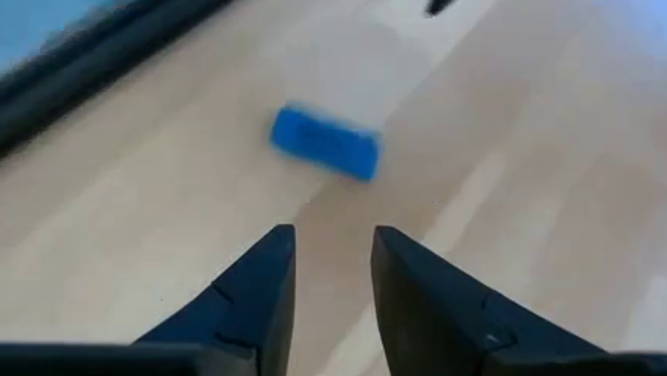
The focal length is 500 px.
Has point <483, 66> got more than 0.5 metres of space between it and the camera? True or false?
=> False
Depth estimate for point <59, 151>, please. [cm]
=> 19.2
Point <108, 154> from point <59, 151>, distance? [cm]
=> 1.9
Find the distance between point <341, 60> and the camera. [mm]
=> 252
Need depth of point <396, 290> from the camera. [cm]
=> 8.9
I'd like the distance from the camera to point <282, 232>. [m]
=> 0.101
